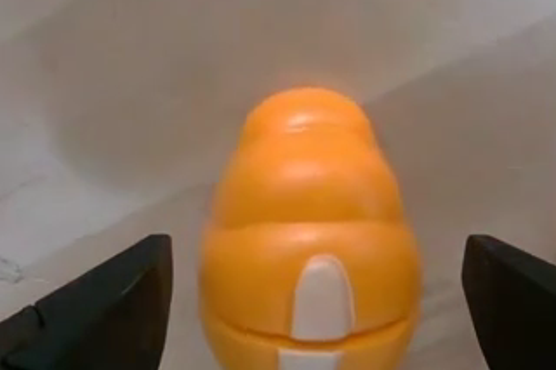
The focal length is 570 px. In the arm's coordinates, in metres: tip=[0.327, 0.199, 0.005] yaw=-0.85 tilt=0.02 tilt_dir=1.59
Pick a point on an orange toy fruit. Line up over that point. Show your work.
Orange toy fruit: pixel (311, 273)
Spot straight below the gripper: (330, 264)
Gap right in the image: about -0.004 m
Gap up in the image: about 0.006 m
Image right, in the arm's axes = (cos(yaw), sin(yaw)) = (cos(-0.85), sin(-0.85)) = (0.660, -0.751)
Image up, in the arm's axes = (-sin(yaw), cos(yaw)) = (0.751, 0.660)
Move = gap right * image right + gap up * image up = -0.004 * (0.660, -0.751) + 0.006 * (0.751, 0.660) = (0.002, 0.007) m
Target = tip + move = (0.327, 0.199) + (0.002, 0.007) = (0.329, 0.206) m
Length of the move = sqrt(0.002^2 + 0.007^2) = 0.007 m
Already lined up (within 0.02 m)? 0.007 < 0.02, so yes
